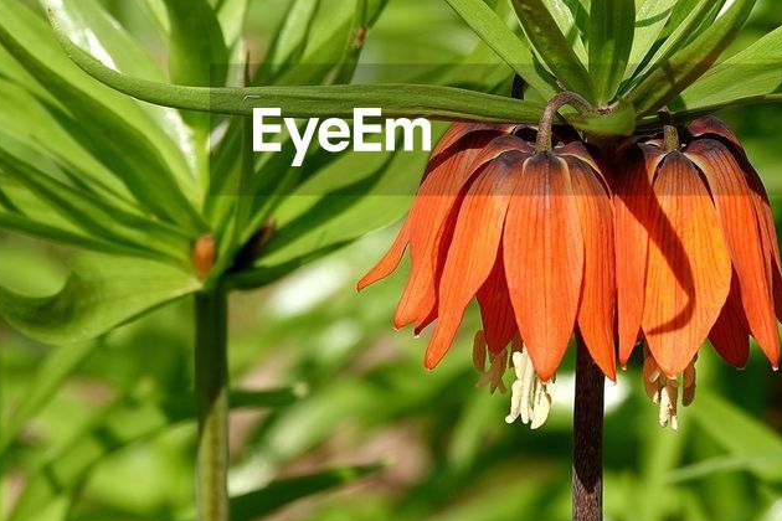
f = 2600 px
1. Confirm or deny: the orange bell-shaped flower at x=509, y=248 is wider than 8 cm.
No
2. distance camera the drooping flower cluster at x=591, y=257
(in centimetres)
57.7 cm
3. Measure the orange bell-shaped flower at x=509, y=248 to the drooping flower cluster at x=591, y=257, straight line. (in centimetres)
1.9 cm
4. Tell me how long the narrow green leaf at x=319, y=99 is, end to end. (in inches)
4.0 in
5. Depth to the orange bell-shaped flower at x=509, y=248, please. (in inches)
22.6 in
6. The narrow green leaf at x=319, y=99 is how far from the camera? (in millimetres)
556 mm
